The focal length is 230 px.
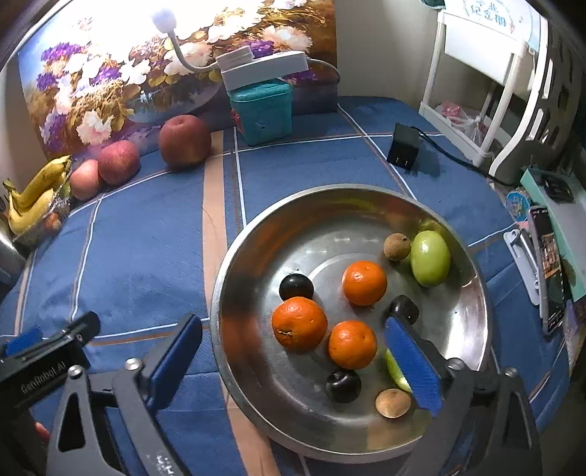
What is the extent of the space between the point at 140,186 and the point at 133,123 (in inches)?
5.16

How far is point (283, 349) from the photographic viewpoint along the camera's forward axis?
16.7 cm

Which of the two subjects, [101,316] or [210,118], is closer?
[101,316]

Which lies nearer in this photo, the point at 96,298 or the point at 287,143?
the point at 96,298

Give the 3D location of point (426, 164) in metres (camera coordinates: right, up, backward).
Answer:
(0.202, 0.115, -0.296)

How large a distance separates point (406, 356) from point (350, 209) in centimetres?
16.4

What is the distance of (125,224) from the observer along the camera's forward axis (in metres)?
0.244

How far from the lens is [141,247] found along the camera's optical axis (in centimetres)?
22.3

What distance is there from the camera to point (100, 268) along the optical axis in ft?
0.689

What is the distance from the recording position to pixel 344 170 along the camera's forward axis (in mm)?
281

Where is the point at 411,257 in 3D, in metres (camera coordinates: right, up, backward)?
(0.108, -0.016, -0.190)

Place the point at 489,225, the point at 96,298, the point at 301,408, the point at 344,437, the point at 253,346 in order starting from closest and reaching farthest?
the point at 344,437, the point at 301,408, the point at 253,346, the point at 96,298, the point at 489,225

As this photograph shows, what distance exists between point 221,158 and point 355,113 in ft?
0.855

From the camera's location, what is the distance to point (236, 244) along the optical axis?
18.4 centimetres

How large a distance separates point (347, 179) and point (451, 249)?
14.8 centimetres

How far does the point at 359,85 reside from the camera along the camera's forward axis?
1.371ft

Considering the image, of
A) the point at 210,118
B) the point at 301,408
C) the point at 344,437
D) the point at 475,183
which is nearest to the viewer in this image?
the point at 344,437

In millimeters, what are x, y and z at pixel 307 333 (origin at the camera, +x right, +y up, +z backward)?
(10, -63, -143)

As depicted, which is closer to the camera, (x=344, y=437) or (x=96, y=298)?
(x=344, y=437)

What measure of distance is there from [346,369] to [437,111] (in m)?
0.575

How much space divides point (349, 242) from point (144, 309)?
214 mm

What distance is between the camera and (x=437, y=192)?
0.261 metres

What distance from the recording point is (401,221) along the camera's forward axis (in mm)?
217
